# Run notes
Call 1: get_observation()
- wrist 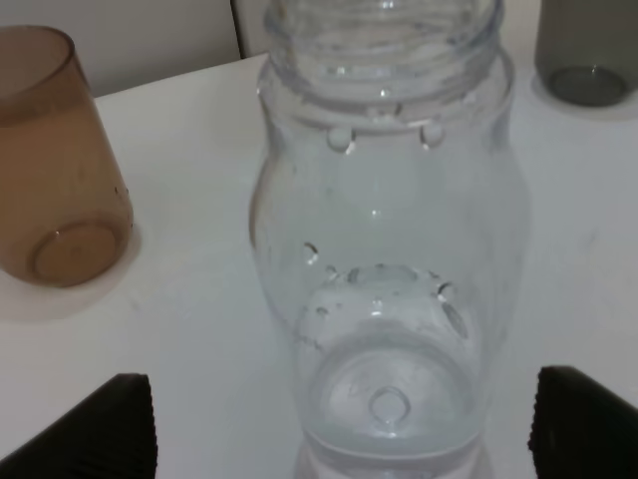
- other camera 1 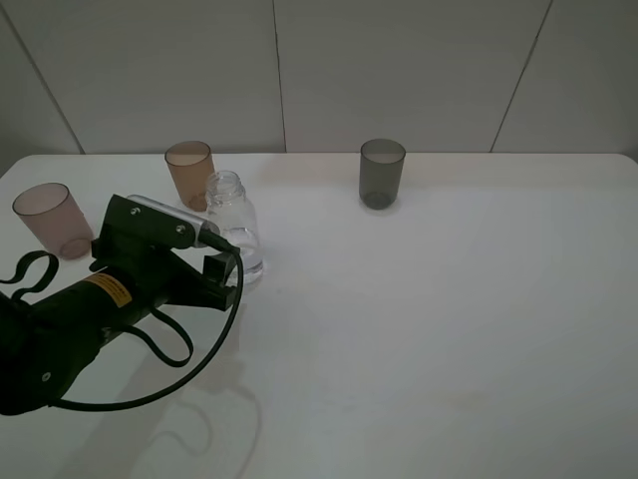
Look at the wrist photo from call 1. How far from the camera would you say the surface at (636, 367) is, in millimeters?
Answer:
Approx. 187 mm
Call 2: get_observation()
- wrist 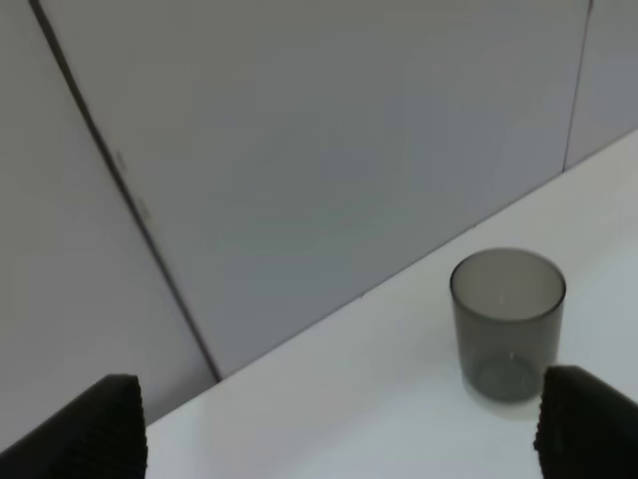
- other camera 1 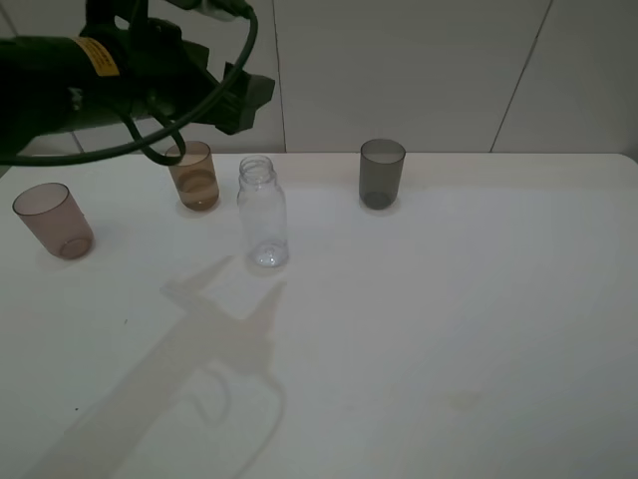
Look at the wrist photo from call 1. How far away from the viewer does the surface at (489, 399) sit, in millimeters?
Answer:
Approx. 188 mm
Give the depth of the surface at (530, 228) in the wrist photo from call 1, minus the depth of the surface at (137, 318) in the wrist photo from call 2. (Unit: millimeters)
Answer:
-220 mm
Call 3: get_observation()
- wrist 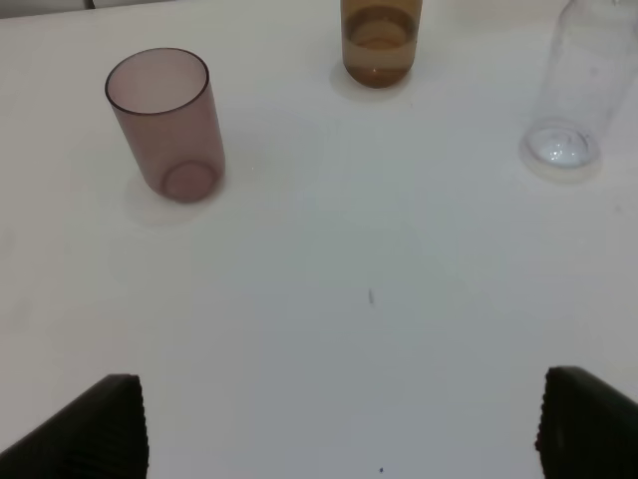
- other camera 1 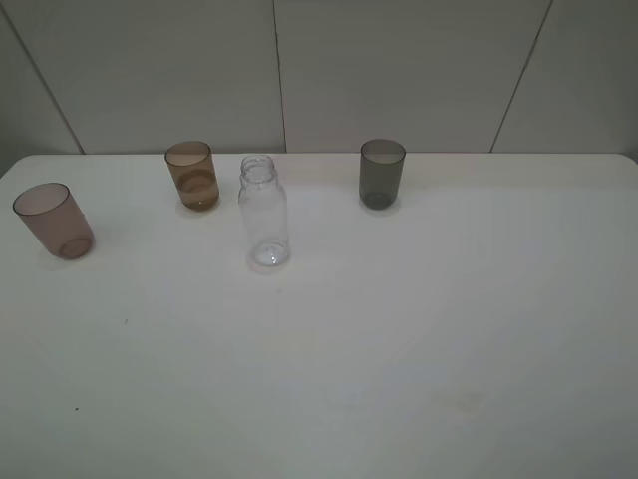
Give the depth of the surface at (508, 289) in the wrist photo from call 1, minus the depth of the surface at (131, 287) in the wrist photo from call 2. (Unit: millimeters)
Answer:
-225 mm
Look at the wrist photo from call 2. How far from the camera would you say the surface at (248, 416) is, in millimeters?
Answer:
Approx. 489 mm
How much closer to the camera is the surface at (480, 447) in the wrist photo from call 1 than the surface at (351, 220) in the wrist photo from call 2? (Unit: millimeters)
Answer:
364 mm
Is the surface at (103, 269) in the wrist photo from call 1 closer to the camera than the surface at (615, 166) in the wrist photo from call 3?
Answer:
Yes
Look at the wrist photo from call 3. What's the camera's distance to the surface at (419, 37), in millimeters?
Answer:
Approx. 559 mm
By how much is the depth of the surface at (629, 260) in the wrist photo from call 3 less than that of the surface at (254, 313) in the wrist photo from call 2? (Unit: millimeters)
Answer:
125 mm
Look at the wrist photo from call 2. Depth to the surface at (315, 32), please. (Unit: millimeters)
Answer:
Approx. 435 mm
